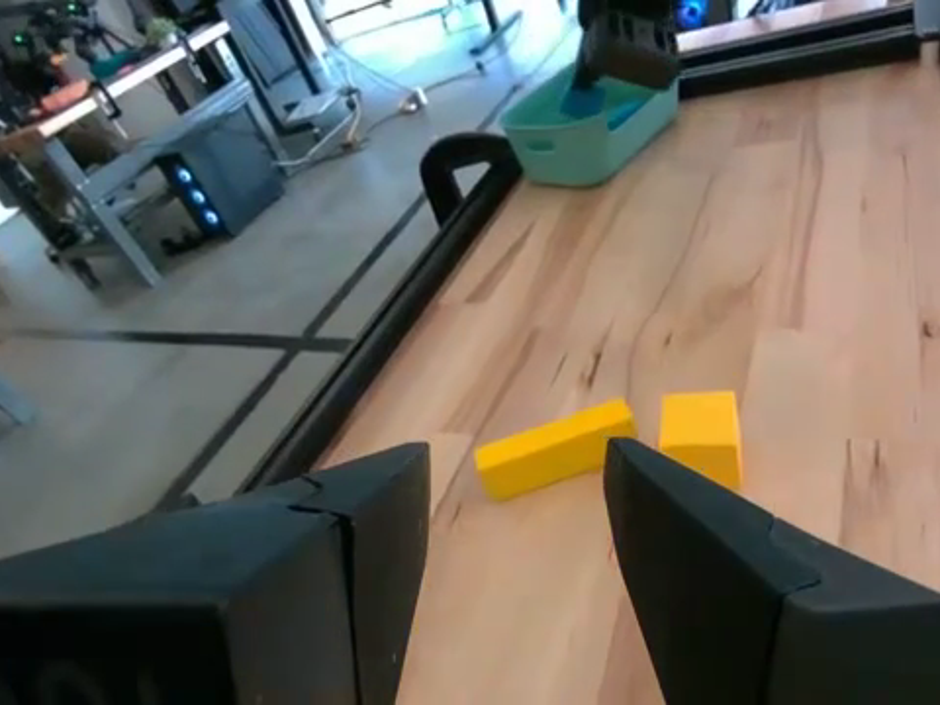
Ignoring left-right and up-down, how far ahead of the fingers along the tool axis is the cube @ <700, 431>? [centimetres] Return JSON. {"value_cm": 13.9}
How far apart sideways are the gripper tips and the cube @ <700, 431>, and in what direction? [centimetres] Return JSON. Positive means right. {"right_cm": 9.0}
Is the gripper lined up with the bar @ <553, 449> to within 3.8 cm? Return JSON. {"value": false}
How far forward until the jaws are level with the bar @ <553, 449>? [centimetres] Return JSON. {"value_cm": 16.5}
